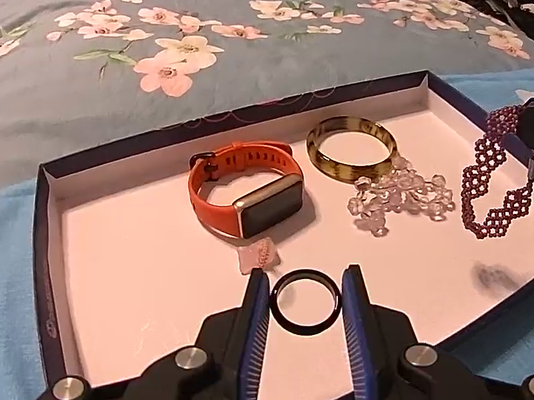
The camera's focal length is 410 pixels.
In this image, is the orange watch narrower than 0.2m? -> Yes
